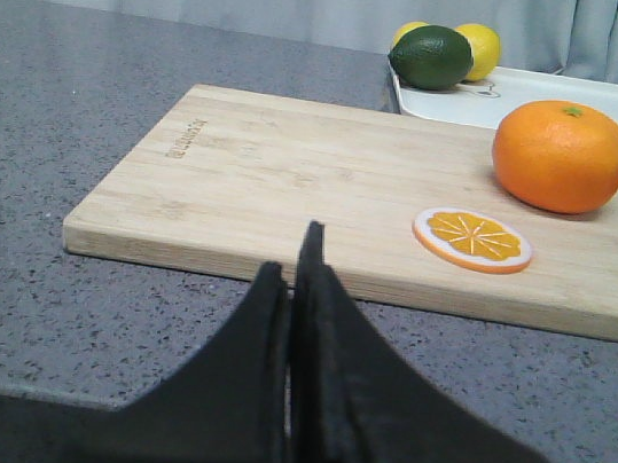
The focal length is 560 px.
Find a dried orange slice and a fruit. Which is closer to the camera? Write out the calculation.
Dried orange slice: pixel (469, 238), depth ~ 28.1 cm
Fruit: pixel (558, 150), depth ~ 31.3 cm
Comparison: 28.1 < 31.3
Closer to the camera: dried orange slice
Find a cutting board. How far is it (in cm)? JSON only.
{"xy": [220, 190], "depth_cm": 30.2}
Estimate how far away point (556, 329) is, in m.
0.254
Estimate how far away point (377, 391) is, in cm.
7.3
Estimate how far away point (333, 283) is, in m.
0.108
